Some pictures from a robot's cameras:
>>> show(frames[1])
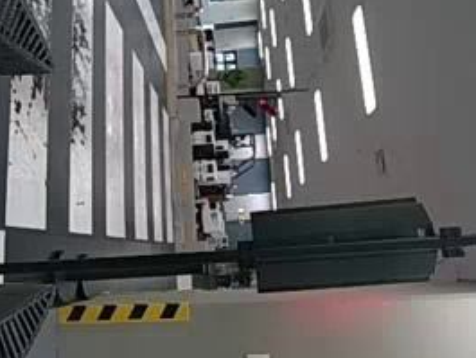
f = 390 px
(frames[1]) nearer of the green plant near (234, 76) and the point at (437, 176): The point at (437, 176)
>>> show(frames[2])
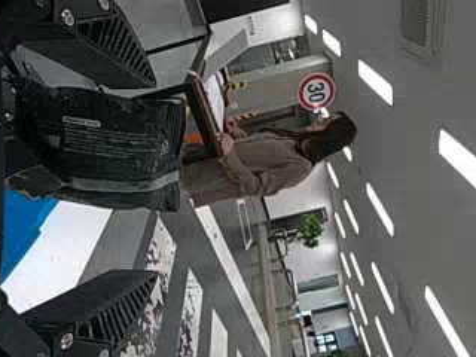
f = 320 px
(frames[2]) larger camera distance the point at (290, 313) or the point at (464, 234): The point at (290, 313)
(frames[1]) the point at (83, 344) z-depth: 219 cm
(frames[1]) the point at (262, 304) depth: 223 cm
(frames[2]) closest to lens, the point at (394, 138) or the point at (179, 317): The point at (179, 317)
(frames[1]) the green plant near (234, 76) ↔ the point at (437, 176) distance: 790 cm
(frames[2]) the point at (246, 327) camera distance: 456 cm
